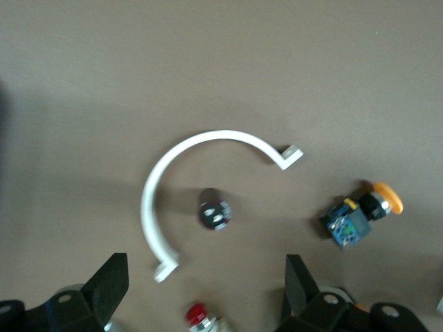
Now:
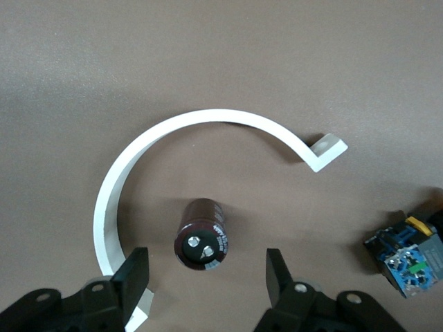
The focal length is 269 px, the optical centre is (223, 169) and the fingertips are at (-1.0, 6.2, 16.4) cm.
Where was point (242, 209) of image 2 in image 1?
[237, 195]
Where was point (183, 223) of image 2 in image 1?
[198, 204]
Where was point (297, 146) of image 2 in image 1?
[272, 154]
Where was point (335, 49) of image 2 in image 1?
[296, 91]
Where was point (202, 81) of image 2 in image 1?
[210, 112]
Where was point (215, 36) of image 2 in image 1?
[218, 84]
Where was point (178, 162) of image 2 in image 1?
[195, 165]
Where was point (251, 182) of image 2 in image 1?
[243, 177]
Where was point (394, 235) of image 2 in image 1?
[336, 211]
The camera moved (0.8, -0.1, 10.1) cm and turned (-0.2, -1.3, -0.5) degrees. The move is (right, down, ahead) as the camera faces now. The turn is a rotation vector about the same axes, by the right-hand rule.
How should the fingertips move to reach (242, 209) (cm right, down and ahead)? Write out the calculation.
In image 1: (237, 195)
Lens distortion: small
With the camera's turn undone = (237, 195) rotated by (0.2, 1.3, 0.5) degrees = (243, 194)
Disparity in y = 194 - 209 = -15 px
Pixels from centre = 194 - 169 = 25 px
Depth = (focal length * move down - pixels from centre * move ahead) / disparity = (269 * (-0.1) - 25 * 10.1) / (-15) = (-26.9 - 252.5) / (-15) = -279.4 / (-15) = 18.6 cm
Right of the camera = (x - centre x) * depth / focal length = (242 - 223) * 18.6 / 269 = 1.3 cm
Down from the camera = (y - centre y) * depth / focal length = (209 - 169) * 18.6 / 269 = 2.8 cm
From the fingertips = (right, down, depth) - fingertips = (1.3, 2.8, 18.6) - (-1.0, 6.2, 16.4) = (2.3, -3.4, 2.2) cm
Between the fingers? no
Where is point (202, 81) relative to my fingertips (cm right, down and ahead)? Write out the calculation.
In image 1: (210, 112)
Lens distortion: small
With the camera's turn undone = (210, 112) rotated by (0.2, 1.3, 0.5) degrees = (217, 111)
Disparity in y = 111 - 81 = 30 px
Pixels from centre = 111 - 169 = -58 px
Depth = (focal length * move down - pixels from centre * move ahead) / disparity = (269 * (-0.1) - (-58) * 10.1) / 30 = (-26.9 - (-585.8)) / 30 = 558.9 / 30 = 18.6 cm
Right of the camera = (x - centre x) * depth / focal length = (202 - 223) * 18.6 / 269 = -1.5 cm
Down from the camera = (y - centre y) * depth / focal length = (81 - 169) * 18.6 / 269 = -6.1 cm
From the fingertips = (right, down, depth) - fingertips = (-1.5, -6.1, 18.6) - (-1.0, 6.2, 16.4) = (-0.5, -12.3, 2.2) cm
Between the fingers? no
